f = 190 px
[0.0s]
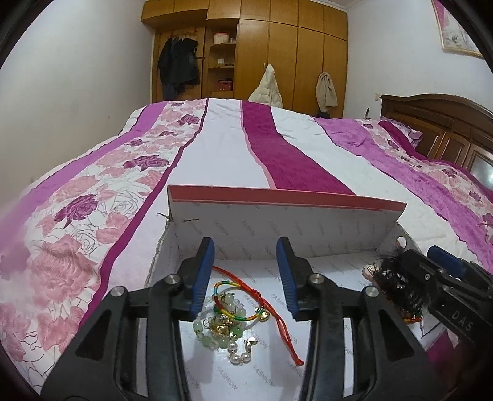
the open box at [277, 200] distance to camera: 16.4 centimetres
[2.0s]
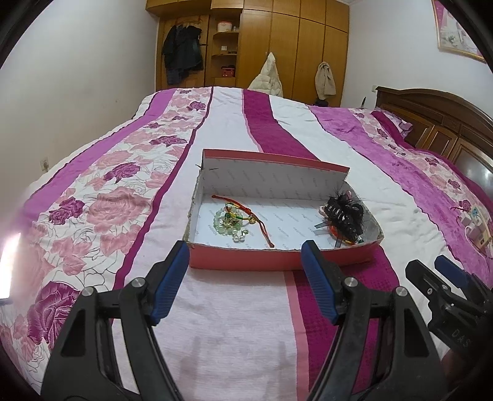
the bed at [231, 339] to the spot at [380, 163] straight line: 79.0 centimetres
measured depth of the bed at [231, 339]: 14.7 centimetres
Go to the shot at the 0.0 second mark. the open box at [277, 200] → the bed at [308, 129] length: 92.9 centimetres
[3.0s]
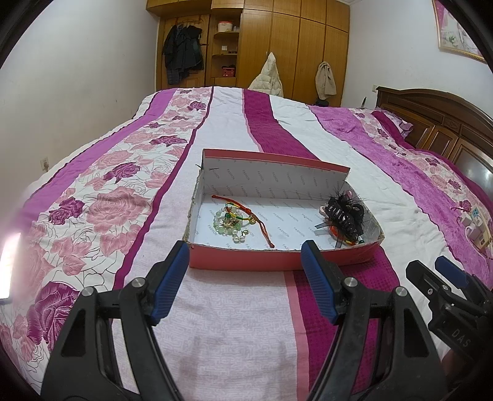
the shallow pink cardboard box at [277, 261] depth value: 20.1 centimetres
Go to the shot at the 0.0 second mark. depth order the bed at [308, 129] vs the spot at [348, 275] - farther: the bed at [308, 129]
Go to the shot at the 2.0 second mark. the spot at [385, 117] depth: 119.6 centimetres
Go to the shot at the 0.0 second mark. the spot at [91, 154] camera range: 49.3 centimetres
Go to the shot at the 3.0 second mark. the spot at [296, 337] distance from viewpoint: 15.0 centimetres
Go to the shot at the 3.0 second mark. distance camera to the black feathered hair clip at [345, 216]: 26.3 centimetres
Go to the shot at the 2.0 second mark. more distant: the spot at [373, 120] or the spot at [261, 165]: the spot at [373, 120]
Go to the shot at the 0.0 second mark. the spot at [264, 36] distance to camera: 177.9 centimetres
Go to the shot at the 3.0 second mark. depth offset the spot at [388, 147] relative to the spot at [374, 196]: 54.4 centimetres
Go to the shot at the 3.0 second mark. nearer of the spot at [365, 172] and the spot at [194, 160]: the spot at [194, 160]
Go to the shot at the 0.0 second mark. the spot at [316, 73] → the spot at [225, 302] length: 278.2 centimetres
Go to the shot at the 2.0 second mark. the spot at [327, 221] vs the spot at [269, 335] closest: the spot at [269, 335]
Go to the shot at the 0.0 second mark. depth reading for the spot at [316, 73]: 203.7 centimetres
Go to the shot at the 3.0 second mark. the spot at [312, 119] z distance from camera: 103.7 centimetres
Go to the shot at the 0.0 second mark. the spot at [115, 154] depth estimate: 47.8 centimetres
